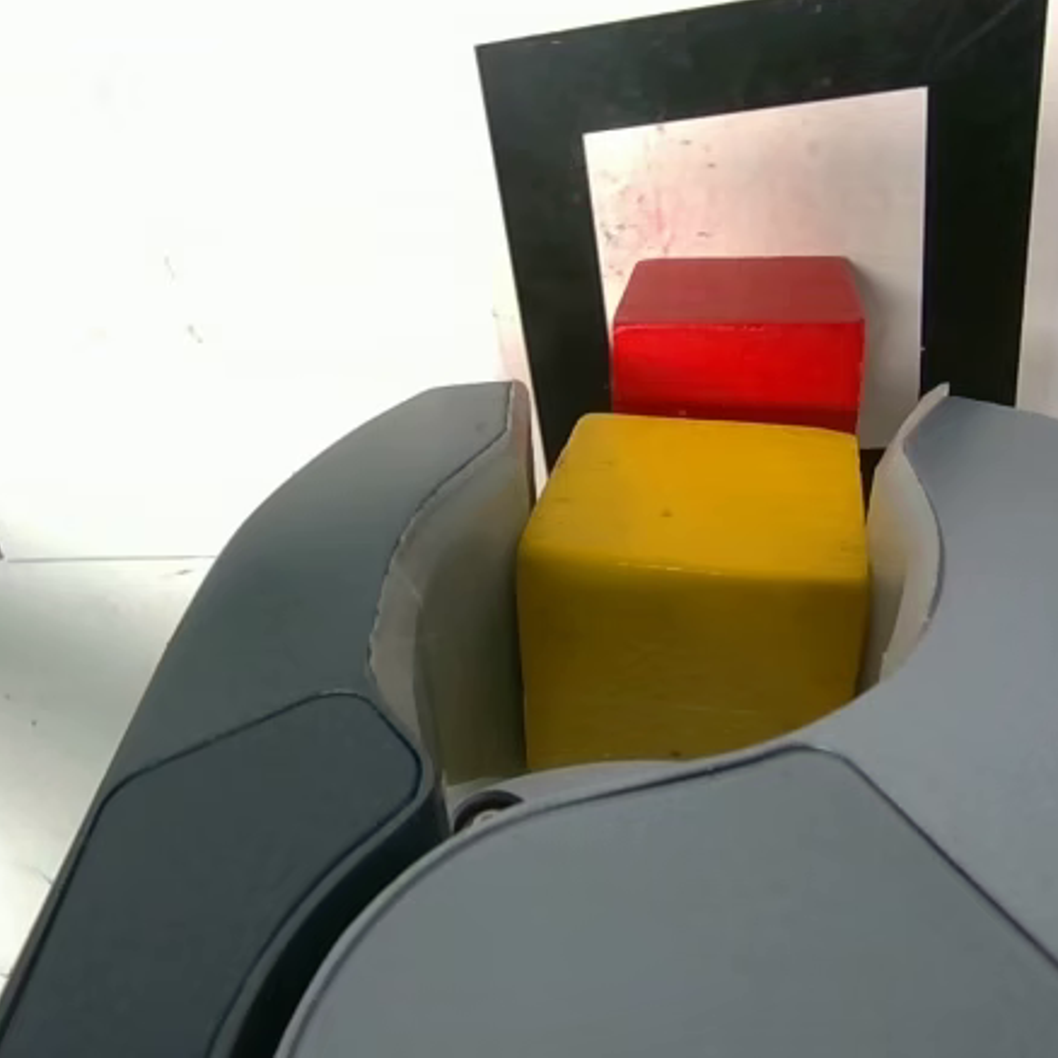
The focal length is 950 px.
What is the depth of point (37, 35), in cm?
19.1
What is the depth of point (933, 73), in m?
0.16
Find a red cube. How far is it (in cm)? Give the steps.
Location: (737, 339)
Edges: (614, 328), (864, 346)
Size in pixels = sqrt((864 - 614)^2 + (346 - 328)^2) = 251 px
True size ≈ 3.9 cm
Distance from the camera = focal length * true size / size in pixels = 950 * 3.9 / 251 = 14.8 cm
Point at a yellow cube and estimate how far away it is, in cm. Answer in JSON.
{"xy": [694, 624], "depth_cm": 11.0}
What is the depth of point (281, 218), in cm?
19.9
